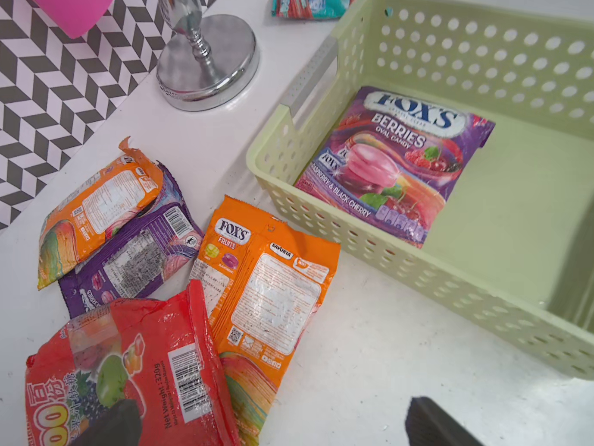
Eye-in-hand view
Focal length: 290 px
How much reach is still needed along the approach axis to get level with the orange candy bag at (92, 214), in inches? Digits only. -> 8.7
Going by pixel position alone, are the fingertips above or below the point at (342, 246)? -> Below
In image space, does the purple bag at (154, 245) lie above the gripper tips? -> Yep
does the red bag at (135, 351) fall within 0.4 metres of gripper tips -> Yep
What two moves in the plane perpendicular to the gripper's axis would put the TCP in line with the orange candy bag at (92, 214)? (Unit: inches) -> left: 6.8, down: 1.1
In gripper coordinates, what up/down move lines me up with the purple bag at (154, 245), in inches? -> down: 2.1
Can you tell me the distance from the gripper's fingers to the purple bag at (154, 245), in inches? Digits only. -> 9.3
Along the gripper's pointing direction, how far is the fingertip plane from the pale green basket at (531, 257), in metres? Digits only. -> 0.136
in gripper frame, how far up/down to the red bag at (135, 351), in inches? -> down: 3.6
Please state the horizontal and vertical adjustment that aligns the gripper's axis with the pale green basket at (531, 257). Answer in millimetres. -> right: 217, down: 26
